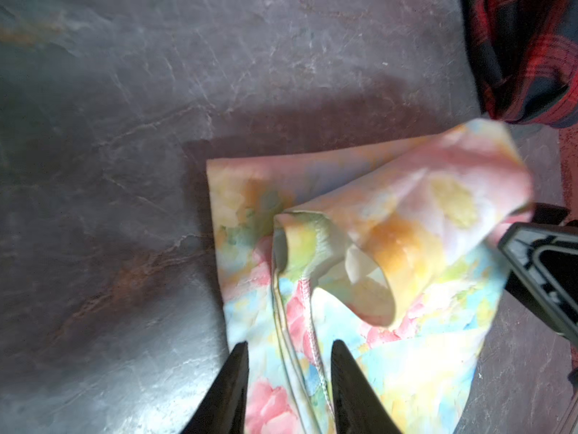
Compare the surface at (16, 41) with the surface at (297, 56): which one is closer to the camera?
the surface at (16, 41)
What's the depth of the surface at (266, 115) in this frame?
approximately 14.8 centimeters
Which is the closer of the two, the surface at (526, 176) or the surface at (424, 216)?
the surface at (424, 216)
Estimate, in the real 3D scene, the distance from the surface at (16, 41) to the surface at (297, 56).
approximately 13.4 centimeters
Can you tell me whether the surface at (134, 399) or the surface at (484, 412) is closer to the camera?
the surface at (134, 399)
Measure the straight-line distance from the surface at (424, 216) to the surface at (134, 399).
approximately 15.3 centimeters
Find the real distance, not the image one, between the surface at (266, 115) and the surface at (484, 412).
approximately 39.2 centimeters
